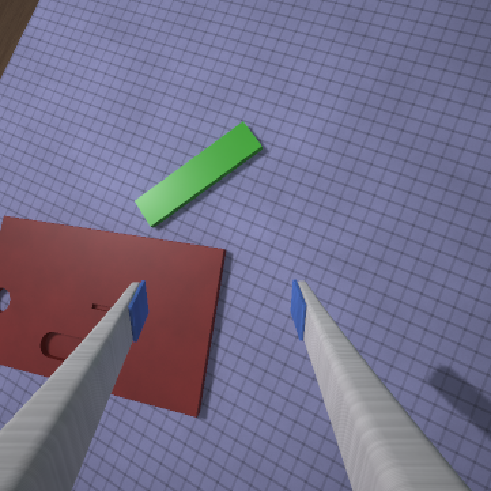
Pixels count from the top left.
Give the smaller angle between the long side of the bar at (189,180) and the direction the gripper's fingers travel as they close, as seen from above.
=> 33 degrees
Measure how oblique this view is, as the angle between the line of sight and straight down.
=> 10 degrees
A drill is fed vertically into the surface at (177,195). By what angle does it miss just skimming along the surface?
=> 89 degrees
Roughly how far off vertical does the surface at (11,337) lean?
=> 90 degrees
